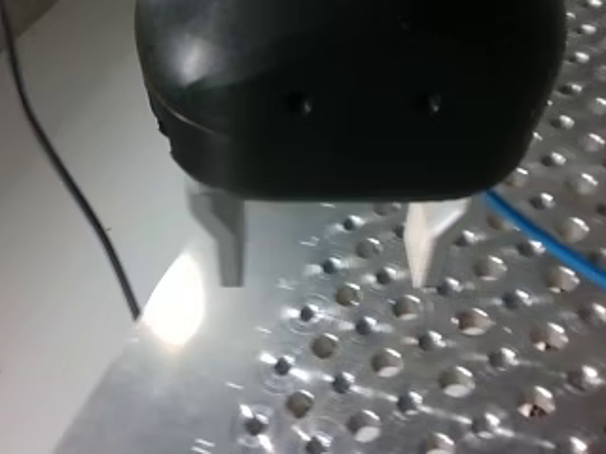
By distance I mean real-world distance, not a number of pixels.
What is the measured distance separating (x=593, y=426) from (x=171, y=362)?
12.6cm

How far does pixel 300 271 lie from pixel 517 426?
85 millimetres

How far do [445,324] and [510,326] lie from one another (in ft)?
0.059

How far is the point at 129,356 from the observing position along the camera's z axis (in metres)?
0.199

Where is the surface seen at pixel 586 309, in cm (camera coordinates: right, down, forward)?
(8.0, 2.3, 16.4)

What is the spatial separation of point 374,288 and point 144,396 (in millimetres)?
83

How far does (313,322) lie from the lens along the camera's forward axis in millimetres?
186

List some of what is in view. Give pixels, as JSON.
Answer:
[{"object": "thin black wire", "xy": [71, 190]}, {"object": "blue cable", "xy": [580, 271]}]

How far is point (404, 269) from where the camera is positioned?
7.48 inches

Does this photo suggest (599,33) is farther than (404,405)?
Yes

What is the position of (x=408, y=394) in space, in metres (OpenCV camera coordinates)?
(0.030, 0.048, 0.163)

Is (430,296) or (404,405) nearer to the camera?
(404,405)

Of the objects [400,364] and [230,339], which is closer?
[400,364]

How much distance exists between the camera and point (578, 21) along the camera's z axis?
25.1cm

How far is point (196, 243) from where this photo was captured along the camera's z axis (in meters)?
0.227

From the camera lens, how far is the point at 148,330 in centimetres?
20.4

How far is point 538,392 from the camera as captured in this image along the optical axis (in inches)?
6.02

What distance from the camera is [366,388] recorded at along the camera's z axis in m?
0.167
